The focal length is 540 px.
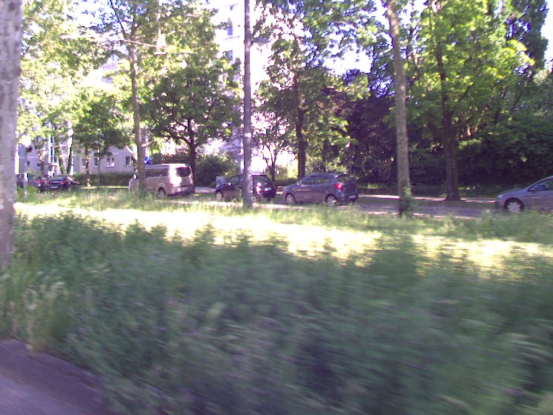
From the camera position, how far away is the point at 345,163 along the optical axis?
3661cm

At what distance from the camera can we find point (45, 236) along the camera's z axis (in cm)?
805

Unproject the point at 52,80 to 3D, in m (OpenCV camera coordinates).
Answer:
(-28.11, -15.44, 66.24)

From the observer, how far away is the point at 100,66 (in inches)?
1027

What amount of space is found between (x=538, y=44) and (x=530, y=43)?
57 centimetres

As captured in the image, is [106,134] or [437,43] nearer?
[437,43]

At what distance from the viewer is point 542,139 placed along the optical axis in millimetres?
29119

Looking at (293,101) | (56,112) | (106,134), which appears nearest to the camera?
(293,101)

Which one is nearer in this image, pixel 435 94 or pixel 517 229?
pixel 517 229

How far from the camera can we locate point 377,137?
39044mm

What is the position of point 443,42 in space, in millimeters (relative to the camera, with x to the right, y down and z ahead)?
(7138, -6854, 23056)

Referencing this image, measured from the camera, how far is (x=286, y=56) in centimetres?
2630

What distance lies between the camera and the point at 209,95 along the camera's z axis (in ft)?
111

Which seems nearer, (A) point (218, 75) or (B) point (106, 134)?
(A) point (218, 75)

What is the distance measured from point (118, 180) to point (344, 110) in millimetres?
30444

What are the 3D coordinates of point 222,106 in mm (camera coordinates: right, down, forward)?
(-3429, -6122, 33562)

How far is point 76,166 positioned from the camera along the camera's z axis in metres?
76.6

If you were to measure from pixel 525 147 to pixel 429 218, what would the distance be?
56.8ft

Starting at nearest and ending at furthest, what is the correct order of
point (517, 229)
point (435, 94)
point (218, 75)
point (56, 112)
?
point (517, 229)
point (435, 94)
point (218, 75)
point (56, 112)

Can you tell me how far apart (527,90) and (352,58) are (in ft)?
33.7

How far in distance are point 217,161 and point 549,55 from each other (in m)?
30.3

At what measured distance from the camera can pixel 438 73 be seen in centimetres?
2430

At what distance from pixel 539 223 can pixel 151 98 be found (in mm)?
28754
